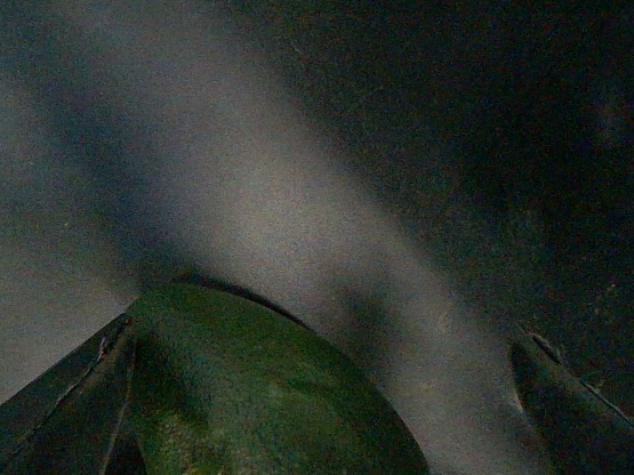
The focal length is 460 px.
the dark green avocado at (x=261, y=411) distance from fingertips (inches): 0.9
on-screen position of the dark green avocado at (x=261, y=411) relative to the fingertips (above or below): below
